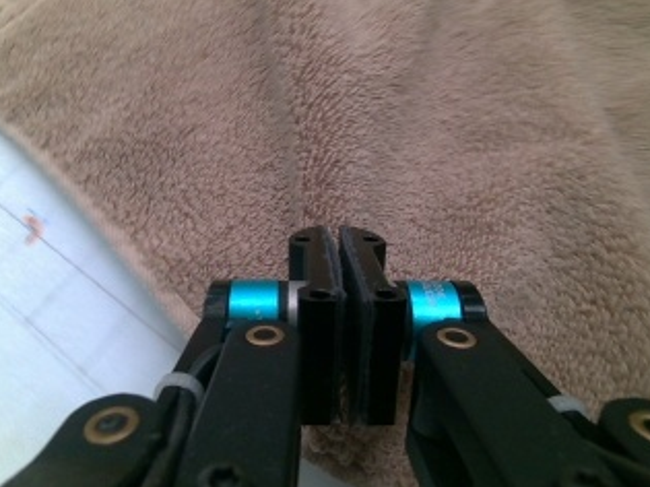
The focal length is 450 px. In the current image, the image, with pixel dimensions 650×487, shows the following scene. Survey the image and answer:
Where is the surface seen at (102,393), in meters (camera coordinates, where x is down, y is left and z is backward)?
(0.039, 0.059, -0.113)

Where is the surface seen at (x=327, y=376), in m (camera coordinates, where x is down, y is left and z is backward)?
(0.024, 0.000, -0.080)

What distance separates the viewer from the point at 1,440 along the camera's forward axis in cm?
10.6

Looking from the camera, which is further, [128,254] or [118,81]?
[118,81]

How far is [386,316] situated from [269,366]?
0.92 inches

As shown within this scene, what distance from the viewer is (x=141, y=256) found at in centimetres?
13.0

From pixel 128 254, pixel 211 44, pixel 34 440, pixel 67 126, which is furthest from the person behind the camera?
pixel 211 44

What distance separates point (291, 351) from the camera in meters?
0.068

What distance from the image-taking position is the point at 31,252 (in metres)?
0.131

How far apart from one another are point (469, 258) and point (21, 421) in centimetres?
12.4

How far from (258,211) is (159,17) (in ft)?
0.355

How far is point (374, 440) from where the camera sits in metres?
0.092

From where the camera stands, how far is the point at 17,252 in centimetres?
13.1

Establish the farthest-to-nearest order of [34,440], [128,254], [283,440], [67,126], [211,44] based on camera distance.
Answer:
[211,44] → [67,126] → [128,254] → [34,440] → [283,440]

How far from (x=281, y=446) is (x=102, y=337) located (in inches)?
3.51

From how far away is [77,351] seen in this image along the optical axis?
11.8 centimetres

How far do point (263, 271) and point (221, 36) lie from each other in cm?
11.1

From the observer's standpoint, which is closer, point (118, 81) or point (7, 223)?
point (7, 223)

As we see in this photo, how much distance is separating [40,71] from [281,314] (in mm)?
157

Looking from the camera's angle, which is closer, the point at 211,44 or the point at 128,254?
the point at 128,254

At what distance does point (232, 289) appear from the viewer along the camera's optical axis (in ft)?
0.278

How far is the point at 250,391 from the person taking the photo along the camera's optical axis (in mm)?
60

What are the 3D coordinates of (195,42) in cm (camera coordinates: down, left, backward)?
(-8.0, 5.2, -17.4)
